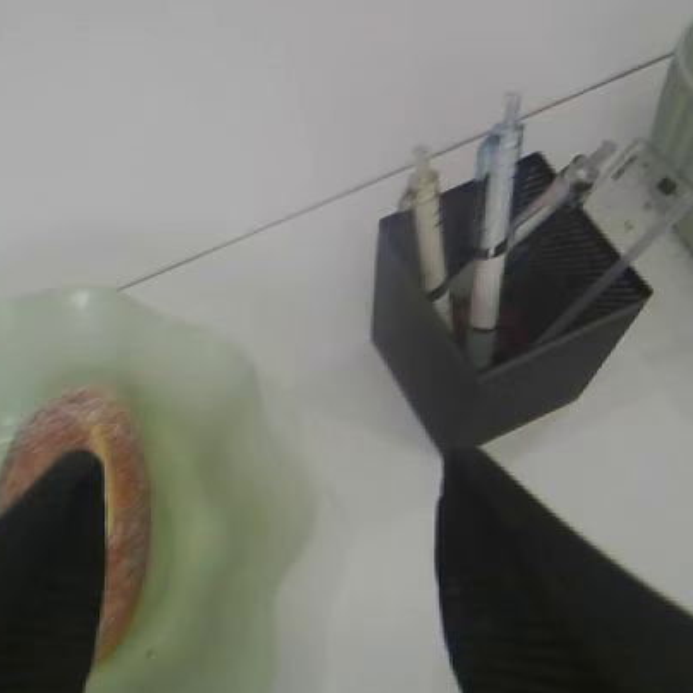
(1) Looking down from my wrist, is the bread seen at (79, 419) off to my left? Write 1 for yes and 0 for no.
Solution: 1
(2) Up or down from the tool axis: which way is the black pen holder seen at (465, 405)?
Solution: down
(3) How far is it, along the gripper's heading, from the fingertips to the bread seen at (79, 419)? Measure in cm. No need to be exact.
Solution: 21
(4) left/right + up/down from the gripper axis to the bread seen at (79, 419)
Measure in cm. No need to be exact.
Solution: left 8, down 11
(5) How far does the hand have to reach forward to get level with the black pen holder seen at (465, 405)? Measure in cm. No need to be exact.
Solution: 18
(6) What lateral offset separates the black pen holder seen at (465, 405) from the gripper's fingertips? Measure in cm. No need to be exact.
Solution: right 8
